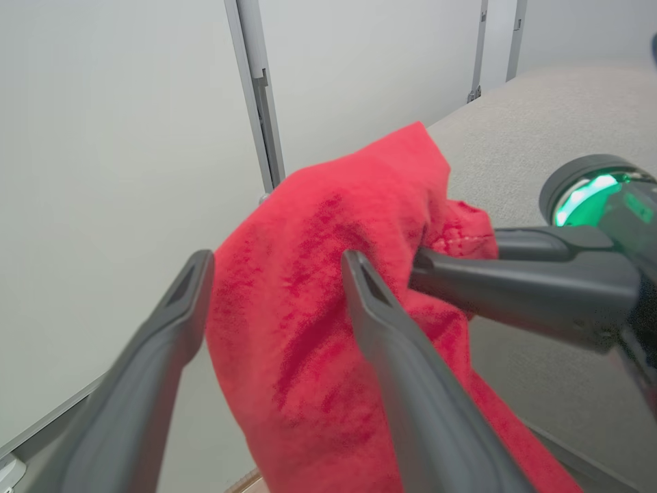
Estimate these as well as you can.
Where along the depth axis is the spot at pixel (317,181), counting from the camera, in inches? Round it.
5 in
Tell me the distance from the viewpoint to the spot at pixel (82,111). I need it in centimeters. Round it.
44 cm
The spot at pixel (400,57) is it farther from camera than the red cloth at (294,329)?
Yes
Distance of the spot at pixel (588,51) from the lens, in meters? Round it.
1.17 m
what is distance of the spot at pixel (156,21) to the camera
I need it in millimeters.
480 mm
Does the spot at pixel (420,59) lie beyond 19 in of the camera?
Yes
